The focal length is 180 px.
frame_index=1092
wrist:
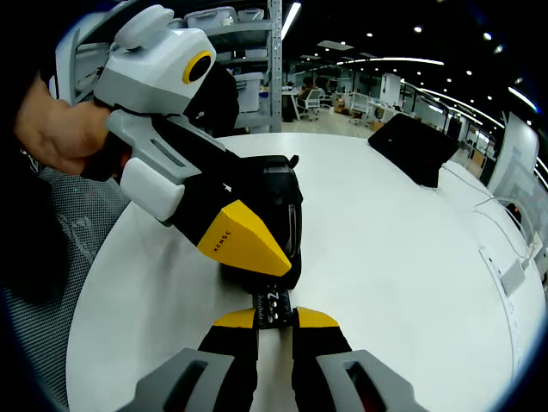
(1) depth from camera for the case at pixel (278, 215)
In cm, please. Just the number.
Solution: 10.5
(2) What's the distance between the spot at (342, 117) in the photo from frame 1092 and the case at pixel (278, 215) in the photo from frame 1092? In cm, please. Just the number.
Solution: 499.5
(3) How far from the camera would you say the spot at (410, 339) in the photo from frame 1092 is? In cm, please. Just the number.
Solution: 8.8
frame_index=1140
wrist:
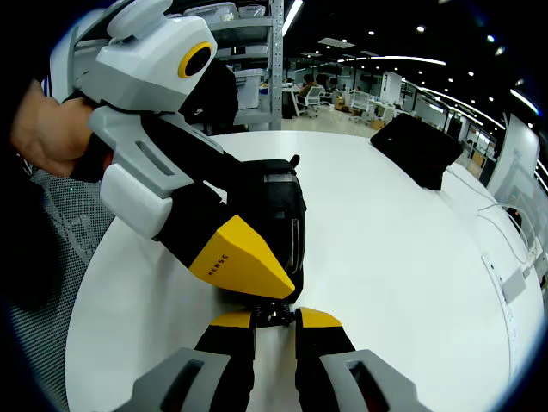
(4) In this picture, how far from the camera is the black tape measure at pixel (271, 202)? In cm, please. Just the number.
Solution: 9.5
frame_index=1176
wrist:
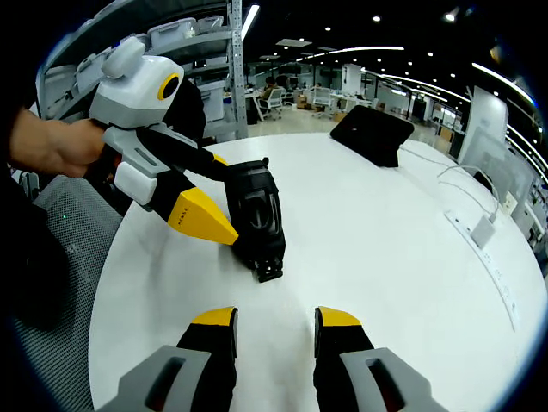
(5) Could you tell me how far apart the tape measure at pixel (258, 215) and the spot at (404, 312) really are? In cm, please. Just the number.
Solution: 17.3
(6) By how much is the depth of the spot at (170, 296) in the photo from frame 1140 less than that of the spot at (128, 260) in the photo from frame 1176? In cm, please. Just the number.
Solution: 5.5
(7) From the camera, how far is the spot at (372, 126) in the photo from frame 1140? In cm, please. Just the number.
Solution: 346.3
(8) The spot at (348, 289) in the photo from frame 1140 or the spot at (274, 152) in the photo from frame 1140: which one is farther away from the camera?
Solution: spot at (274, 152) in the photo from frame 1140
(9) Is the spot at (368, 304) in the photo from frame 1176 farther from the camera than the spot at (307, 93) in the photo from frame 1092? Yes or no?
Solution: No.
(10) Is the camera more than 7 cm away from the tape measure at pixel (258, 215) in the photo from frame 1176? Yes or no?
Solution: Yes.
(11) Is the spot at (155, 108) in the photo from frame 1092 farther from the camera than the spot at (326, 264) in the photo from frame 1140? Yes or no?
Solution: No.
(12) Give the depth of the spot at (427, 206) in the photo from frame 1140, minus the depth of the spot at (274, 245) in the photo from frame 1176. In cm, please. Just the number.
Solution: 7.0
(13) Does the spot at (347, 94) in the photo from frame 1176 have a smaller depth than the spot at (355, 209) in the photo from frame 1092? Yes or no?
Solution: No.
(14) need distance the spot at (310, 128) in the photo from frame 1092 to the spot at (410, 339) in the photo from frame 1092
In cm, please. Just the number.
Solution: 344.6
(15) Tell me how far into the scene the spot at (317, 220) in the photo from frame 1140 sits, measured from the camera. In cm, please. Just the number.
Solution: 20.0
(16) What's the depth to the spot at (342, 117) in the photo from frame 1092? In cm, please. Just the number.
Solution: 415.2
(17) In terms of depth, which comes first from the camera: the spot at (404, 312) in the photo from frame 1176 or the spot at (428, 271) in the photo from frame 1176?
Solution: spot at (404, 312) in the photo from frame 1176
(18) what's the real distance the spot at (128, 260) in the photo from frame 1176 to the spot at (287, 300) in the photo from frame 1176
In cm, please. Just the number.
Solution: 21.3
